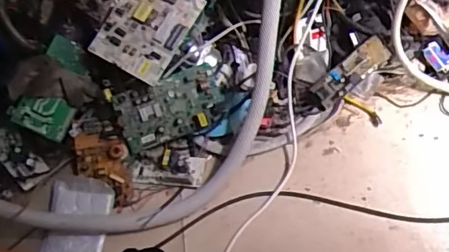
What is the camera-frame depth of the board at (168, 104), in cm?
105.4
